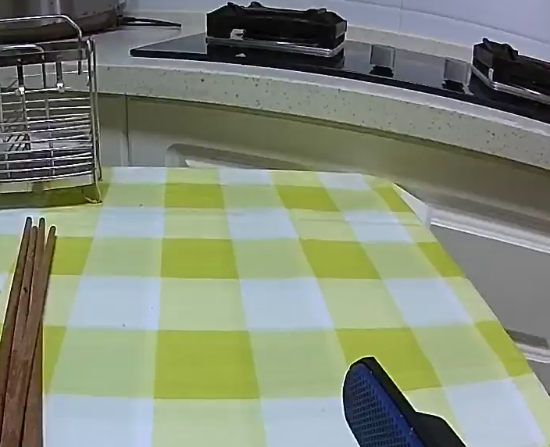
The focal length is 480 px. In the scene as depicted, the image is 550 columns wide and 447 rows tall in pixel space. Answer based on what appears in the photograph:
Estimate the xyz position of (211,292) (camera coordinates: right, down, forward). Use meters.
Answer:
(-0.043, 0.047, 0.324)

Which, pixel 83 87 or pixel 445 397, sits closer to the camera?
pixel 445 397

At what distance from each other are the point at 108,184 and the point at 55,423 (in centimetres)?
30.1

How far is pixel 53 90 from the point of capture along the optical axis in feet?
1.177

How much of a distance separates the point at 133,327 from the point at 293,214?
0.209 metres

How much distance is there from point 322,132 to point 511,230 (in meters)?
0.271

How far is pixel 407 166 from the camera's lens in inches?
21.71

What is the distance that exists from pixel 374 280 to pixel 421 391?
113mm

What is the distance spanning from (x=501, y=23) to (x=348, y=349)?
0.962 metres

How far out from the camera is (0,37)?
81.1 centimetres

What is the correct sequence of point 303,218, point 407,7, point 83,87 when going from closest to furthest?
point 83,87, point 303,218, point 407,7

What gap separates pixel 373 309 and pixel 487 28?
0.902 m

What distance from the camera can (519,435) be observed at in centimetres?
23.5

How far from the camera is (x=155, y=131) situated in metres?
0.617

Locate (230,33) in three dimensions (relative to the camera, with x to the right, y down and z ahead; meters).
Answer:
(-0.061, -0.307, 0.739)

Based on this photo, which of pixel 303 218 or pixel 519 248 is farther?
pixel 519 248

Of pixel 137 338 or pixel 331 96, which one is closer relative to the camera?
pixel 137 338

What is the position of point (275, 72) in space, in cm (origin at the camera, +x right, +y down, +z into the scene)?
(0.6, -18.0, 56.2)

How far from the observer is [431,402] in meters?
0.256

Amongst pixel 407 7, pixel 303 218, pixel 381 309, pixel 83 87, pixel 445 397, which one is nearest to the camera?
pixel 445 397

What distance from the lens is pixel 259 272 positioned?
1.164ft

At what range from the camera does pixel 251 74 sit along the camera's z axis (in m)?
0.535

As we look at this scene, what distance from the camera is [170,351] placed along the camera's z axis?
0.880 feet
